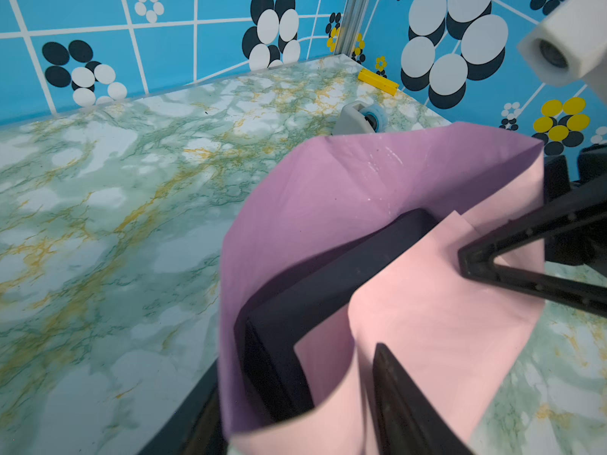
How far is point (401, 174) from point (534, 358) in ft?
0.89

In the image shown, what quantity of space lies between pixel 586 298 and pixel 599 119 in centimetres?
56.2

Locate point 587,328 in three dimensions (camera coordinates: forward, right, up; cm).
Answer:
(30.6, 32.9, -11.0)

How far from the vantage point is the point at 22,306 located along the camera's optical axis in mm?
195

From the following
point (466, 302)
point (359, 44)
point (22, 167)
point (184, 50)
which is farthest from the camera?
point (359, 44)

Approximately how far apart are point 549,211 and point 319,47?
0.67 metres

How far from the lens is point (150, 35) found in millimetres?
355

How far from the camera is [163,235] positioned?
25.3 centimetres

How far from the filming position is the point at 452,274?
0.442 ft

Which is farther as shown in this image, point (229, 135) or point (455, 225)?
point (229, 135)

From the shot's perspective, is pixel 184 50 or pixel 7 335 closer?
pixel 7 335

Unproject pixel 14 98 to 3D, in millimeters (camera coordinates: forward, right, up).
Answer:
(297, -351, 147)

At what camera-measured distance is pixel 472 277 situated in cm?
13.4

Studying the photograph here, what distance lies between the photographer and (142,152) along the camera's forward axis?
1.001 ft

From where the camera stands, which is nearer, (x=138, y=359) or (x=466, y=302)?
(x=466, y=302)

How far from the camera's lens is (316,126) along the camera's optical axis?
1.387ft

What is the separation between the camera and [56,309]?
0.654 ft

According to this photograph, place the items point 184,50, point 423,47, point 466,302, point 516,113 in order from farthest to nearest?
point 423,47 > point 516,113 > point 184,50 > point 466,302

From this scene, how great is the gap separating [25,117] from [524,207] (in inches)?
20.38

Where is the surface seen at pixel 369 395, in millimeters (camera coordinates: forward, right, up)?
(93, 23, -55)

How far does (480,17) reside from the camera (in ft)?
1.57

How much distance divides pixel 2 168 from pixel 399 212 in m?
0.38

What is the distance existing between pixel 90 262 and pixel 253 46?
462 mm
